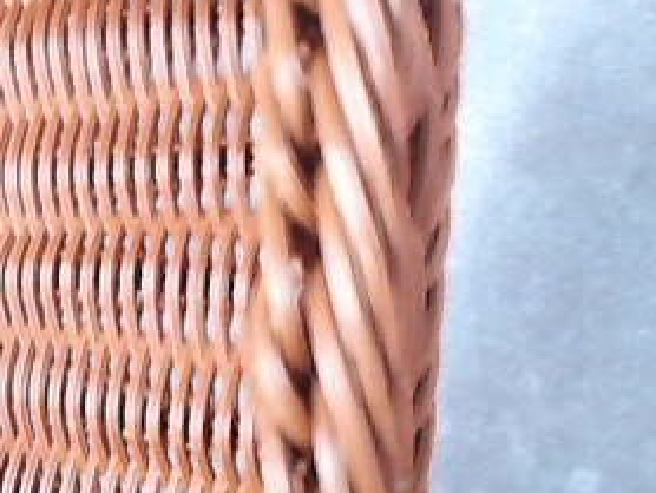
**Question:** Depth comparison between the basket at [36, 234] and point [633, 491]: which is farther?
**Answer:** That would be point [633, 491].

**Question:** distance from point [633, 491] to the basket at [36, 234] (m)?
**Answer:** roughly 0.265 m

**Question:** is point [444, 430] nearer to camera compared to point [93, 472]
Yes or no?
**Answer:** No

